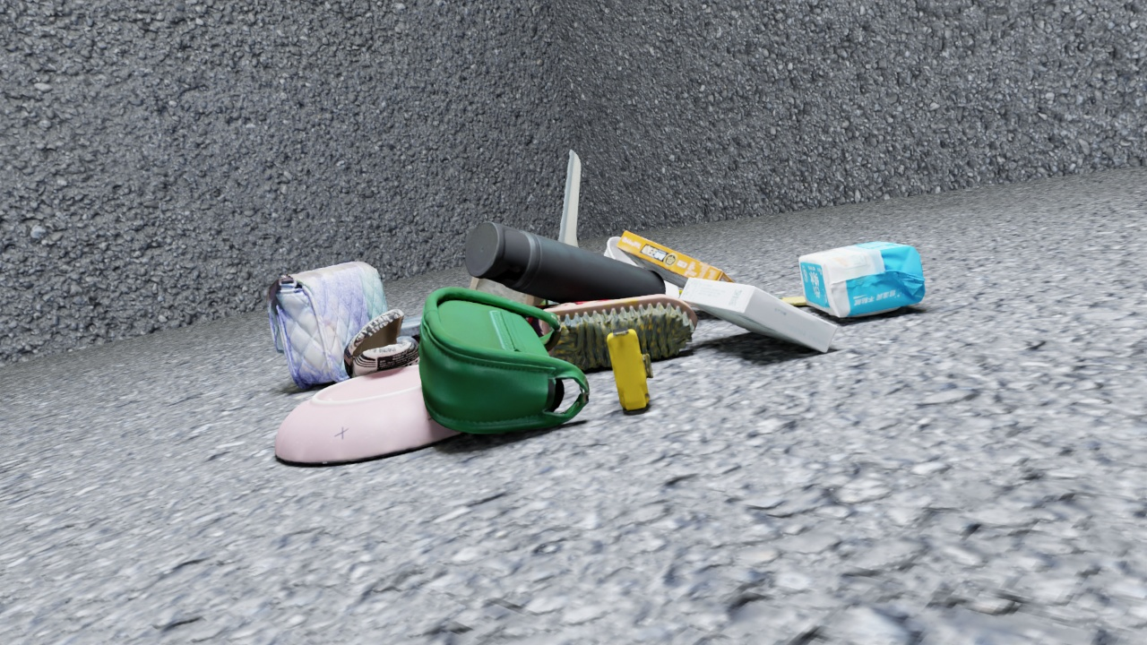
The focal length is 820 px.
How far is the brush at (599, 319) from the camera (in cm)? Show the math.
Opposite edges: (559, 338), (696, 326)
Physical size parallel to the image plane ≈ 13.1 cm
Size in the image = √((696 - 559)² + (338 - 326)²) = 138 px
Depth = focal length · physical size / size in the image = 820 · 13.1 / 138 = 77.8 cm
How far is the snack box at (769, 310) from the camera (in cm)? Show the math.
Opposite edges: (685, 282), (831, 342)
Physical size parallel to the image plane ≈ 14.1 cm
Size in the image = √((831 - 685)² + (342 - 282)²) = 158 px
Depth = focal length · physical size / size in the image = 820 · 14.1 / 158 = 73.2 cm
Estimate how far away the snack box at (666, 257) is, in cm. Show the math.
Opposite edges: (621, 235), (733, 282)
Physical size parallel to the image plane ≈ 14.3 cm
Size in the image = √((733 - 621)² + (282 - 235)²) = 121 px
Depth = focal length · physical size / size in the image = 820 · 14.3 / 121 = 96.9 cm
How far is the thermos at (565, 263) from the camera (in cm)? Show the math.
Opposite edges: (469, 234), (663, 293)
Physical size parallel to the image plane ≈ 22.6 cm
Size in the image = √((663 - 469)² + (293 - 234)²) = 203 px
Depth = focal length · physical size / size in the image = 820 · 22.6 / 203 = 91.3 cm
